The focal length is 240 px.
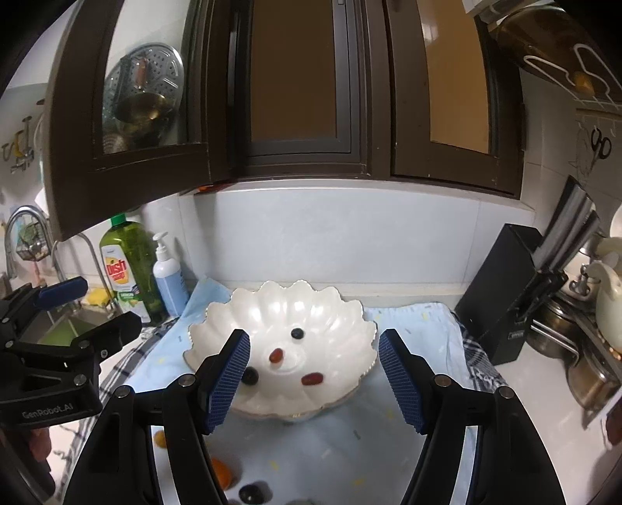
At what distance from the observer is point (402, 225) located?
1.349 ft

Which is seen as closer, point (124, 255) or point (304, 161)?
point (124, 255)

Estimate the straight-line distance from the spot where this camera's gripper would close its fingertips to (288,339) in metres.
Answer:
0.290

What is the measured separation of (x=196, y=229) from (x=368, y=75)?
0.465m

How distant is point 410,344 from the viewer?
1.231ft

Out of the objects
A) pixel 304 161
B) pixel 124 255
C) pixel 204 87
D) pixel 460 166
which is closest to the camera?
pixel 204 87

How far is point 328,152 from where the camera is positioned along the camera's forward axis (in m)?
0.494

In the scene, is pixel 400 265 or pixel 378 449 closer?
pixel 378 449

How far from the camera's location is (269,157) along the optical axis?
50.3 cm

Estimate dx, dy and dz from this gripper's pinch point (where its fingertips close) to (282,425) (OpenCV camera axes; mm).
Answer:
(-42, 168, 131)

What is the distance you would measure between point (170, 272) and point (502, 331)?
602 millimetres

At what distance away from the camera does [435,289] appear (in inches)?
18.14

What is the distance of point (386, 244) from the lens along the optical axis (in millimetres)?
431

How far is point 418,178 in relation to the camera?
43.1cm

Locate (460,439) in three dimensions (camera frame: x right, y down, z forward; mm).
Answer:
(42, 49, 45)

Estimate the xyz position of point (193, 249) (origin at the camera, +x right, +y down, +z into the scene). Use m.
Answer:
(-0.253, -0.037, 0.454)

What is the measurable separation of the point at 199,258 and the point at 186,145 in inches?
9.51

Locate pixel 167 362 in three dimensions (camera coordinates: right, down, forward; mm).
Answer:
(-257, 167, 339)

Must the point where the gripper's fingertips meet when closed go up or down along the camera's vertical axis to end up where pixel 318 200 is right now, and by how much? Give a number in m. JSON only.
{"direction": "up", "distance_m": 0.151}

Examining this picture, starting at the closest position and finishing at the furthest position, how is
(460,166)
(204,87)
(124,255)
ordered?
1. (204,87)
2. (124,255)
3. (460,166)

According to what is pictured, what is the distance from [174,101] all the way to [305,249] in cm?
37.7

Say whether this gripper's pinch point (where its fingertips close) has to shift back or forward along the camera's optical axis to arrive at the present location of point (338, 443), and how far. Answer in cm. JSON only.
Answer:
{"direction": "forward", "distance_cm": 10.7}

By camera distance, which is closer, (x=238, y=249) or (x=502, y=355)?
(x=502, y=355)

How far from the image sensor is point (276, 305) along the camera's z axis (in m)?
0.448

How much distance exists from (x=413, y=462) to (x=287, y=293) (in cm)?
36.1

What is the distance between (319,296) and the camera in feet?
1.449

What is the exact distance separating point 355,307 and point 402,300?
0.132 metres
